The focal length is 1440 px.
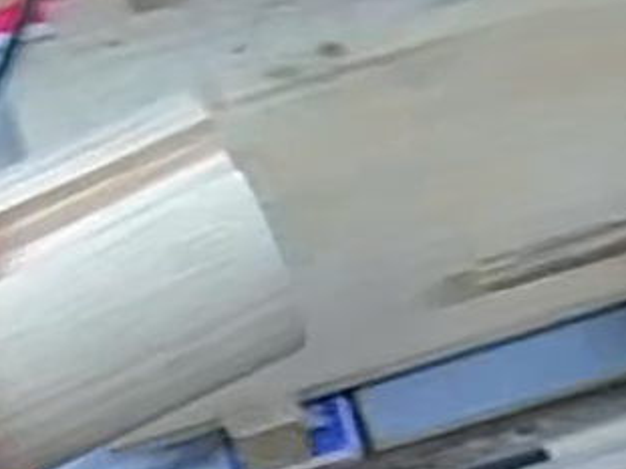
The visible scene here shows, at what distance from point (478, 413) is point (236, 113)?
0.16 m

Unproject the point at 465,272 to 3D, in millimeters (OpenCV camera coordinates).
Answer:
(57, 14, 541)

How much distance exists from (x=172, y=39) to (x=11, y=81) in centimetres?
7.5

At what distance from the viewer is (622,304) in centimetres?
54.8

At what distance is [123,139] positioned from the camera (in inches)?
14.77

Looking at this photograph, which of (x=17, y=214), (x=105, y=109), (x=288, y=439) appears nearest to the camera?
(x=17, y=214)

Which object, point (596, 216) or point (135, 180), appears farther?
point (596, 216)

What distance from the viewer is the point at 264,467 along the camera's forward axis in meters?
0.53

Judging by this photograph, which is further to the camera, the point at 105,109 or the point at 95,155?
the point at 105,109

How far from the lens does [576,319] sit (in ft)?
1.79

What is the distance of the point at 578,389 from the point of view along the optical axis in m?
0.56

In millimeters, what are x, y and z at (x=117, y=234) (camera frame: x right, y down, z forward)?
(-50, 0, 365)

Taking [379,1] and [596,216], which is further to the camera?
[379,1]

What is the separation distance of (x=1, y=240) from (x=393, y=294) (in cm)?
20.5

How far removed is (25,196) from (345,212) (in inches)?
8.50

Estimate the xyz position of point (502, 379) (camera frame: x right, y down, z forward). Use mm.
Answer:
(72, 55, 551)

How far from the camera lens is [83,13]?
2.111ft

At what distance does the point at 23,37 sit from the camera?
2.210ft

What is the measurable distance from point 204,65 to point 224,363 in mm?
260

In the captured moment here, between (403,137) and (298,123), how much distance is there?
43mm

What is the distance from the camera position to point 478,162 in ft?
1.90

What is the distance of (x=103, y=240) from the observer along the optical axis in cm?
36.5

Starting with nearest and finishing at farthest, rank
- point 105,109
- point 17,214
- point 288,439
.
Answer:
point 17,214 < point 288,439 < point 105,109
